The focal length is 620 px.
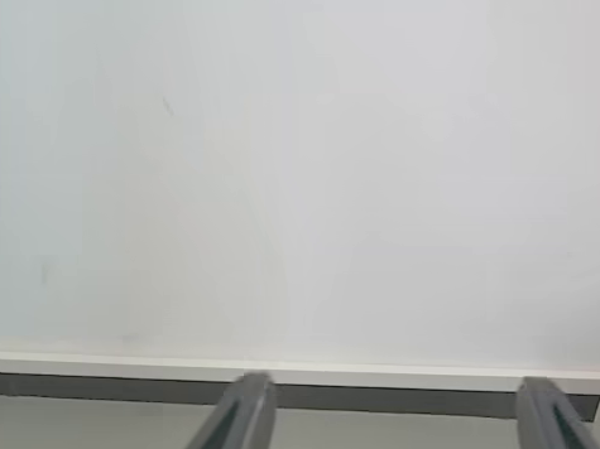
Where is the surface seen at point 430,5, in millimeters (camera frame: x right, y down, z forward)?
(112, -186, 563)

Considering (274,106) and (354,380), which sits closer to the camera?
(274,106)

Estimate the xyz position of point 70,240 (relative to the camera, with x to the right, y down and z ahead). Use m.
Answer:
(-0.259, 0.022, 0.762)

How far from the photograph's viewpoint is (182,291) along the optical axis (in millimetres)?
753

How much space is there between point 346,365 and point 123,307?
278 mm

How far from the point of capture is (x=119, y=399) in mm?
844

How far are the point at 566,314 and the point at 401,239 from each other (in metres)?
0.200

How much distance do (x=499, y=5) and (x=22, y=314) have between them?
2.167 feet

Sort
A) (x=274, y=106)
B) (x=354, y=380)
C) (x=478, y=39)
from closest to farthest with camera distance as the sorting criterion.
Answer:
1. (x=478, y=39)
2. (x=274, y=106)
3. (x=354, y=380)

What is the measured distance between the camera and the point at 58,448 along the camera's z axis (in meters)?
0.777

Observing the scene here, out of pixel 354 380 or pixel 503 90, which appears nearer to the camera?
pixel 503 90

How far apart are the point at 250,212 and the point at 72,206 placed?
0.203 metres

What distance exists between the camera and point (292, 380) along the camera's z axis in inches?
29.46

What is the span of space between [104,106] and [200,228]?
0.148m

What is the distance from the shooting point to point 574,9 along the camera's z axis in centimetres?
53.1

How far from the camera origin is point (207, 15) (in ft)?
2.039

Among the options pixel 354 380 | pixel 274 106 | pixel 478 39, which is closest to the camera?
pixel 478 39

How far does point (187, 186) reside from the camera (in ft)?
2.284

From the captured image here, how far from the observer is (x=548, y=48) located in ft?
1.794

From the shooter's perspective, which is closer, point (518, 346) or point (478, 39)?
point (478, 39)

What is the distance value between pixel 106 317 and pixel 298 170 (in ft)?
1.058

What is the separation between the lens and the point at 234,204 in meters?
0.690

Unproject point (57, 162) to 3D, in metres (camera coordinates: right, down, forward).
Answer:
(-0.253, -0.061, 0.724)
